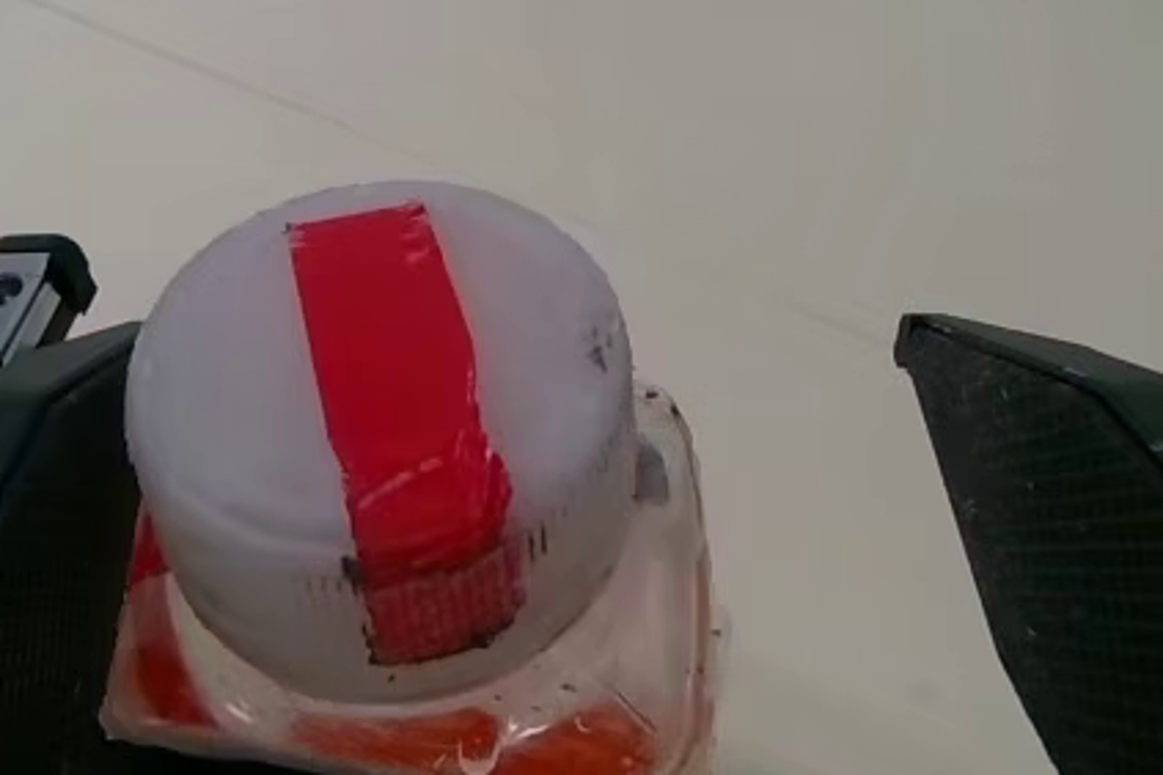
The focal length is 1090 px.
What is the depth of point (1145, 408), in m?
0.073
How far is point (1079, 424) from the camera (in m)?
0.076
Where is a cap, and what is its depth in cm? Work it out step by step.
Position in the image: (378, 402)
Edge pixels: (380, 185), (380, 699)
Apparent size = 699 - 185 = 514 px
Real size ≈ 4.0 cm
Distance from the camera = focal length · real size / apparent size = 1090 · 4.0 / 514 = 8.5 cm
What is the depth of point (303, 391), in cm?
7.6
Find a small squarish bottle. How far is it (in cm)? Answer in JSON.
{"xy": [422, 570], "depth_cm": 7.6}
